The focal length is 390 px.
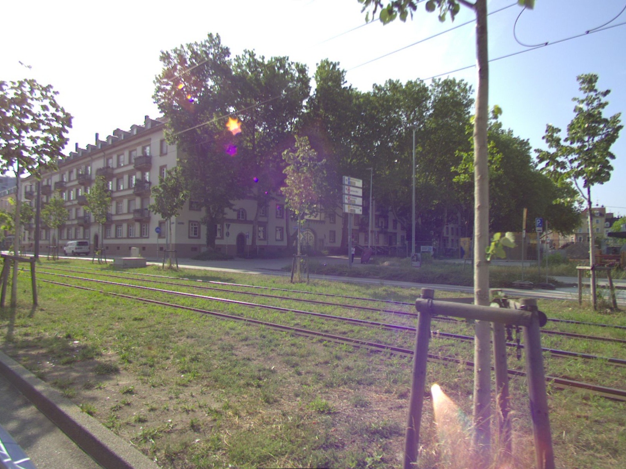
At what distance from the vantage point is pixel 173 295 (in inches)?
449

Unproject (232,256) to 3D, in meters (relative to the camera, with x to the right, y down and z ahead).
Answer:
(-8.35, 2.22, 40.02)

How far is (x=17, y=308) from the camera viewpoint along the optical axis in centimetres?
796

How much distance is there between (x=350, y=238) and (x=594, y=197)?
48.1 m

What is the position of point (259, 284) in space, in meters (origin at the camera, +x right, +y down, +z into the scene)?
(-2.02, 1.85, 14.66)

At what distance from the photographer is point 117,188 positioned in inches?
2080

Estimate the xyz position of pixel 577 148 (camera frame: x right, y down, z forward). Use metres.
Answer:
(6.68, -2.12, 10.10)

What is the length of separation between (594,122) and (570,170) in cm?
128

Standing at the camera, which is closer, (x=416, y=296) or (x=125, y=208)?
(x=416, y=296)

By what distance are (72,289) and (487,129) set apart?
13768 millimetres

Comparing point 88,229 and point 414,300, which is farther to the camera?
point 88,229

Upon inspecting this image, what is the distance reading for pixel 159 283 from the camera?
599 inches

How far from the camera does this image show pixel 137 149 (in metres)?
49.0

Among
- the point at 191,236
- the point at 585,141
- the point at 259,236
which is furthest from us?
the point at 259,236

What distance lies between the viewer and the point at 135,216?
48884 mm

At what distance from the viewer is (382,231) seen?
78492mm

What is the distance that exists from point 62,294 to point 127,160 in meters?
45.5

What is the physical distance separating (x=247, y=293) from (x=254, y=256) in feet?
102

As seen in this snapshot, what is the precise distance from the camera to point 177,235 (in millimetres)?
43025

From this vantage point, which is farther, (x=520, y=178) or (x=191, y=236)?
(x=520, y=178)

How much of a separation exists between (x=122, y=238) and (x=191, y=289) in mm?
43748

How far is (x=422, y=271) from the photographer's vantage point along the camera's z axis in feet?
68.8

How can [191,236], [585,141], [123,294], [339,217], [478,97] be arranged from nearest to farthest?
[478,97] < [585,141] < [123,294] < [191,236] < [339,217]
